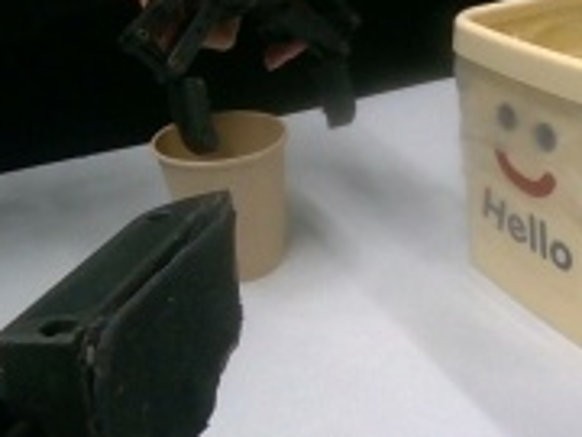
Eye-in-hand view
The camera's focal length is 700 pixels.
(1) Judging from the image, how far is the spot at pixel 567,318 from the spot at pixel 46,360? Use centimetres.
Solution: The distance from the spot at pixel 567,318 to the spot at pixel 46,360 is 31 cm.
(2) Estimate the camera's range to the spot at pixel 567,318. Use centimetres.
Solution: The estimated depth of the spot at pixel 567,318 from the camera is 34 cm.
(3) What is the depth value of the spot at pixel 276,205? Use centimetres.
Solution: In camera coordinates, the spot at pixel 276,205 has a depth of 41 cm.
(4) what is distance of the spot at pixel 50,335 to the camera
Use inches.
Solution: From where the picture was taken, the spot at pixel 50,335 is about 3 in away.
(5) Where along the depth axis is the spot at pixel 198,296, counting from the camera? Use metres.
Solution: The distance from the camera to the spot at pixel 198,296 is 0.09 m.
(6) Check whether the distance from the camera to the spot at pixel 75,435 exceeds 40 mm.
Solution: Yes
